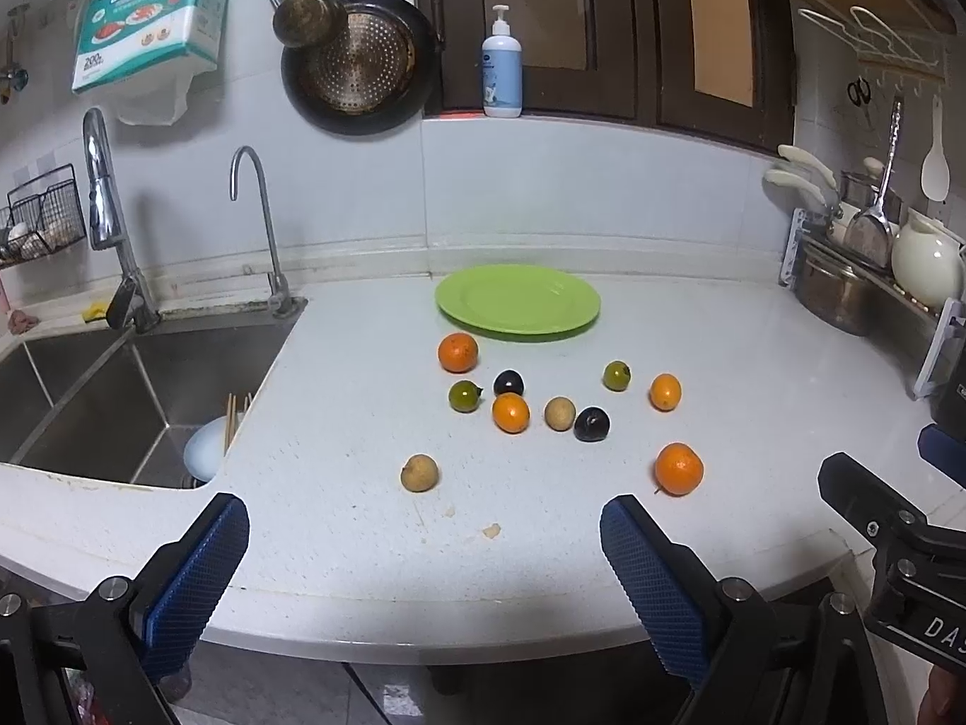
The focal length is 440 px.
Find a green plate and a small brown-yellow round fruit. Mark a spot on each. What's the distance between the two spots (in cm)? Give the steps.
Green plate: at (493, 298), depth: about 57.4 cm
Small brown-yellow round fruit: at (419, 474), depth: about 30.3 cm
Difference across the image: about 19.8 cm
Depth difference = 57.4 - 30.3 = 27.1 cm
Distance = sqrt(difference across the image^2 + depth difference^2) = sqrt(19.8^2 + 27.1^2) = 33.6 cm
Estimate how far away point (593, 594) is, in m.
0.229
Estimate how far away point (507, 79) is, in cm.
51.6
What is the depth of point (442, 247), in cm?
65.4
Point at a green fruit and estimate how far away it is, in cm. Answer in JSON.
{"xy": [466, 394], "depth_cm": 37.7}
